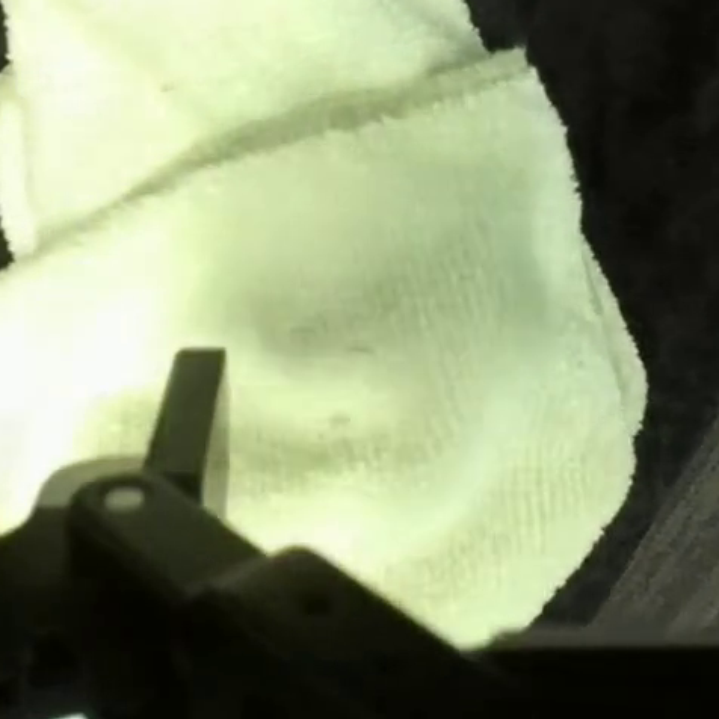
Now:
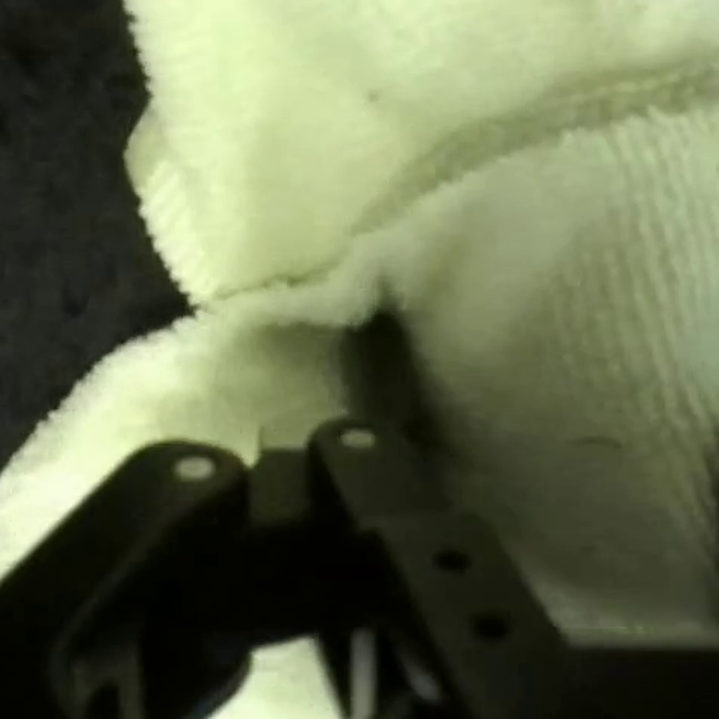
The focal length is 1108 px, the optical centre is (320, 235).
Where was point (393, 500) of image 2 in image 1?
on the gripper
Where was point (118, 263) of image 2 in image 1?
out of view
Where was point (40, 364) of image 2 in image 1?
out of view
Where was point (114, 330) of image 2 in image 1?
out of view
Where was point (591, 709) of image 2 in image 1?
on the gripper
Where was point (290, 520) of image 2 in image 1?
on the gripper
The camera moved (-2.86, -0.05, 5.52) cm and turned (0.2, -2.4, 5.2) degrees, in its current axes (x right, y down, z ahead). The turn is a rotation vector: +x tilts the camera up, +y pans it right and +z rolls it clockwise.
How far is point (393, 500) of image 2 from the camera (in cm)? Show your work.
In image 1: it moves with the camera, so can't triangulate
Depth by eye ≈ 11.1 cm
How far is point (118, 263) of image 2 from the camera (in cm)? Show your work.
In image 1: out of view, so can't triangulate
Depth by eye ≈ 18.4 cm
